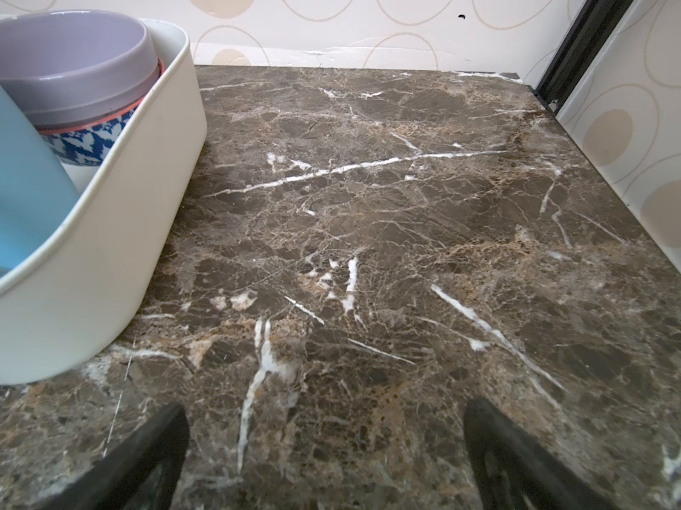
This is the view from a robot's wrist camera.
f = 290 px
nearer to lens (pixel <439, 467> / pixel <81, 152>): pixel <439, 467>
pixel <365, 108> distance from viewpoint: 31 cm
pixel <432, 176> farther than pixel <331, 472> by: 12 cm
